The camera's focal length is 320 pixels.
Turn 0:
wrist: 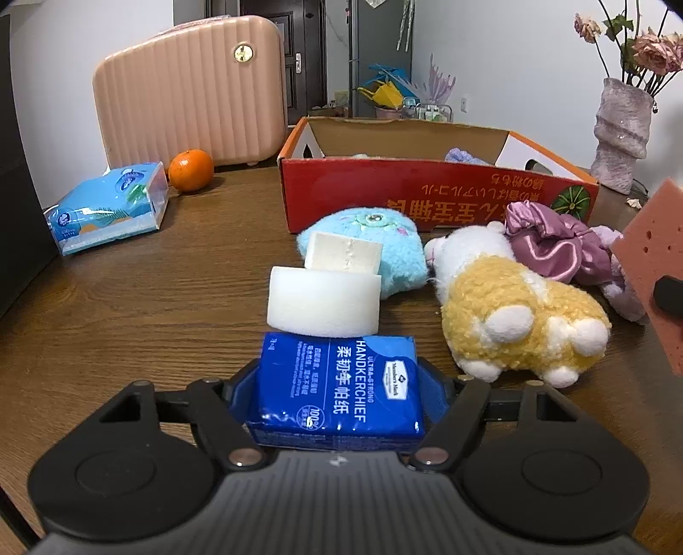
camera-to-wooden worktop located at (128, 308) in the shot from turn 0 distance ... 211 millimetres
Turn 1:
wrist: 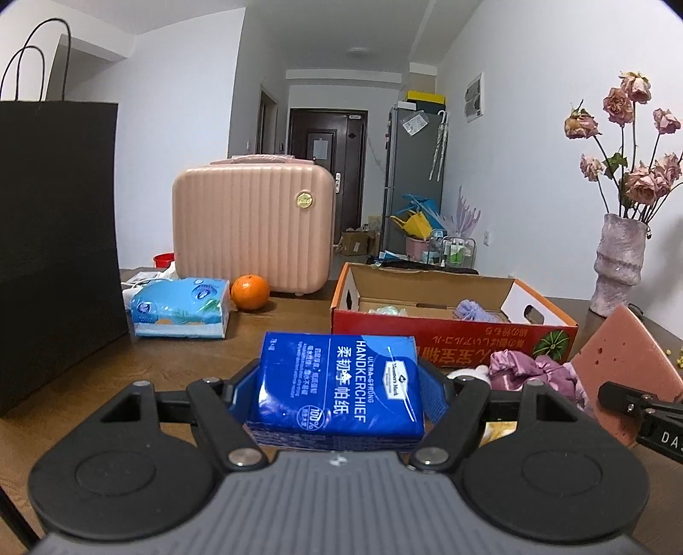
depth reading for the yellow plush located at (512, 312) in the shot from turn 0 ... 128 millimetres
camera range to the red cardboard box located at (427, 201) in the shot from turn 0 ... 263 millimetres
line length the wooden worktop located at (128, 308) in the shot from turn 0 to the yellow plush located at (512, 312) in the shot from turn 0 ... 257 millimetres
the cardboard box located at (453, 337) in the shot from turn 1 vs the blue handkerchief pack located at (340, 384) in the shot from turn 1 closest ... the blue handkerchief pack
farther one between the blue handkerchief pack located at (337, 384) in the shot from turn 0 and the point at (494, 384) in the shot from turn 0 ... the point at (494, 384) in the shot from turn 0
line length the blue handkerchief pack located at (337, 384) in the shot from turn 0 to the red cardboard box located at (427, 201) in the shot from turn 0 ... 193 millimetres
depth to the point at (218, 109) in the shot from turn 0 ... 380 millimetres
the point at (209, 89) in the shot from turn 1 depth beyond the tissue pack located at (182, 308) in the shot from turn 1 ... 1918 millimetres
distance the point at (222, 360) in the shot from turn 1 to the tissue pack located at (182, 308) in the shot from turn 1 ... 93 millimetres
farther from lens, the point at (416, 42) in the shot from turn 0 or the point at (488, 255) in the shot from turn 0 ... the point at (416, 42) in the shot from turn 0
